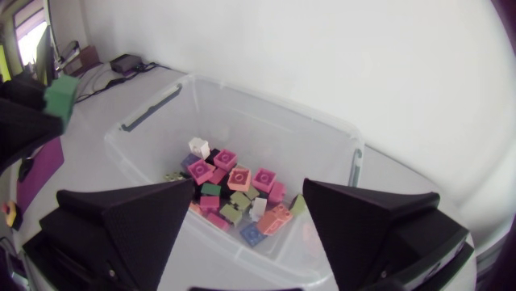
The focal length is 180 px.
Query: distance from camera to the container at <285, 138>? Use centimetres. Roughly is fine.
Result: 26 cm
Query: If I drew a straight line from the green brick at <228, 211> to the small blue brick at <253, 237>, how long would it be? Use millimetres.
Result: 57 mm
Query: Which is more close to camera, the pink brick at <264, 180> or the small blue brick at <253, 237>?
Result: the small blue brick
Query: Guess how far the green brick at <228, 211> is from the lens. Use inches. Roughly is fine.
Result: 11 in
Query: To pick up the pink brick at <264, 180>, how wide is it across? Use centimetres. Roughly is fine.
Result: 3 cm
